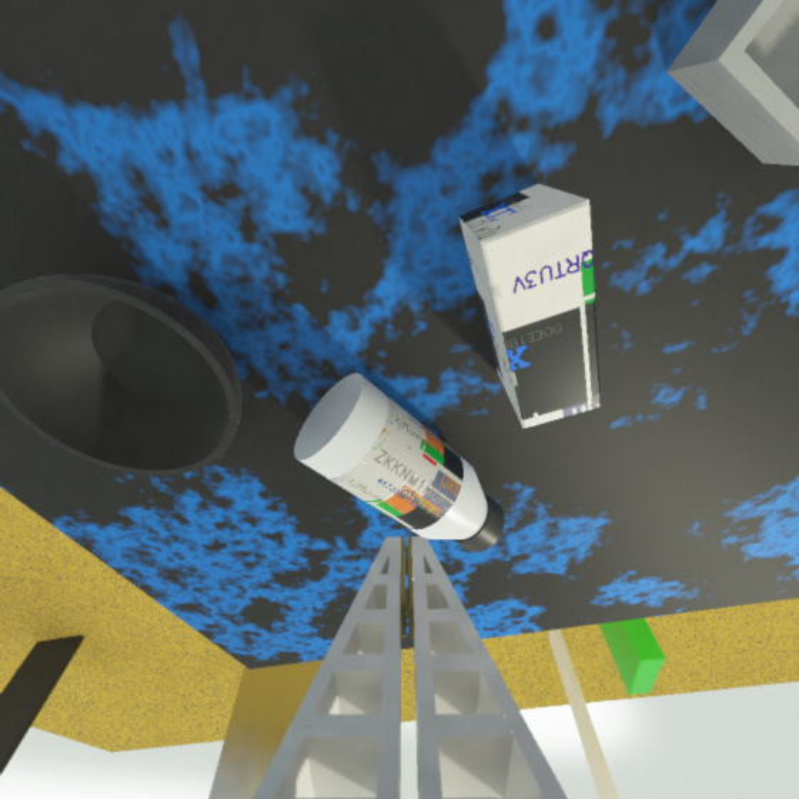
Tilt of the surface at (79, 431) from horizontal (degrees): 75
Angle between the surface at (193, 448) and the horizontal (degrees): 73
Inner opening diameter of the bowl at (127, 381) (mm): 75
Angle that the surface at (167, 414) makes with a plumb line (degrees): 36
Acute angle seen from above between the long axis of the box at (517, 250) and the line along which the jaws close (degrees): 70
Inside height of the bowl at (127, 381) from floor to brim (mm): 28
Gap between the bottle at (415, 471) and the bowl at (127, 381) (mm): 24
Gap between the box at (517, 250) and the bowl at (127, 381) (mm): 89
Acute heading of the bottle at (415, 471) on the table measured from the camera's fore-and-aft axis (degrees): 42
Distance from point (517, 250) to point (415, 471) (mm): 90
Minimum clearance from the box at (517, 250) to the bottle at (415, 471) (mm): 37
